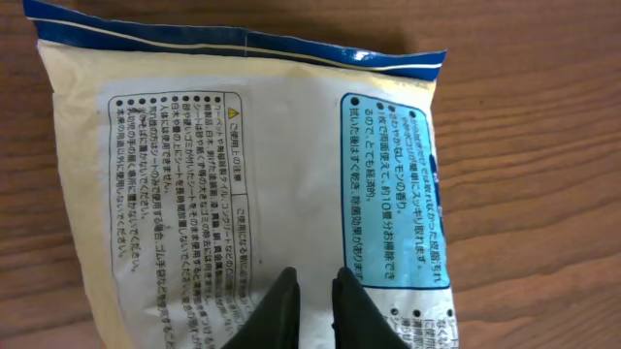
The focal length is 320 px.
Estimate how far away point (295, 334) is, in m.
0.091
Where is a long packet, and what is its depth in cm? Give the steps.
Position in the image: (246, 146)
Edge pixels: (60, 174), (437, 174)
Apparent span = 437 − 60 = 377 px
Physical span ≈ 12.1 cm
Depth = focal length × physical span ÷ apparent span = 320 × 12.1 ÷ 377 = 10.3 cm
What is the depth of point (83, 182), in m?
0.094
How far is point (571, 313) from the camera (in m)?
0.175
